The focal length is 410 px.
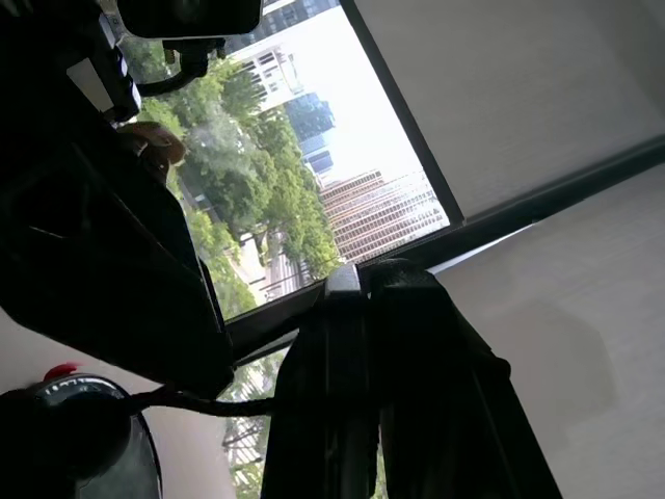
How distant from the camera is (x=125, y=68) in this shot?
0.14m

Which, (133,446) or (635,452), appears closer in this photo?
(133,446)

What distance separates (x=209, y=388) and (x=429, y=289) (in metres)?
0.05

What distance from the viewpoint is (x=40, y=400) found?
331 mm

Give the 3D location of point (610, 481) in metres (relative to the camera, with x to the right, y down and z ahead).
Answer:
(0.402, 0.330, 0.579)

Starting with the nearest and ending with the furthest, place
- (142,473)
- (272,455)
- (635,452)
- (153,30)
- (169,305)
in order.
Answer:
(272,455) < (169,305) < (153,30) < (142,473) < (635,452)

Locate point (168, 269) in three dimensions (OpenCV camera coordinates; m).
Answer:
(-0.032, 0.004, 0.084)

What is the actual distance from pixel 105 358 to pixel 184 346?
0.01 meters

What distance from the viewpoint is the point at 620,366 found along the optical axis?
601mm

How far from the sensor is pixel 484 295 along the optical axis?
650mm

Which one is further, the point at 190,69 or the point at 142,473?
the point at 142,473

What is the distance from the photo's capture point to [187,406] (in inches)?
3.55

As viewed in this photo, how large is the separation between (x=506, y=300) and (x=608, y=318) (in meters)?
0.15

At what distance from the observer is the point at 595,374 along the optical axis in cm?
60.3

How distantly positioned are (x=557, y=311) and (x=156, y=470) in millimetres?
580

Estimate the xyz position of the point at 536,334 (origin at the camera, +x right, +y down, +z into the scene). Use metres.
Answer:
(0.320, 0.130, 0.625)

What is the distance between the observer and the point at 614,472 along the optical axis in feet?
1.90

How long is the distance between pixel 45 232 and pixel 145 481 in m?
0.36

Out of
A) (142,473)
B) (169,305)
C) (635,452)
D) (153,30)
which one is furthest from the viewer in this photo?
(635,452)

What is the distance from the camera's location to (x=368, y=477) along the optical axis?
6.0cm

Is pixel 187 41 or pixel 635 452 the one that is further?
pixel 635 452

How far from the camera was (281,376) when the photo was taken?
0.07 metres

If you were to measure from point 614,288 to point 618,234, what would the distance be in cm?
8.9
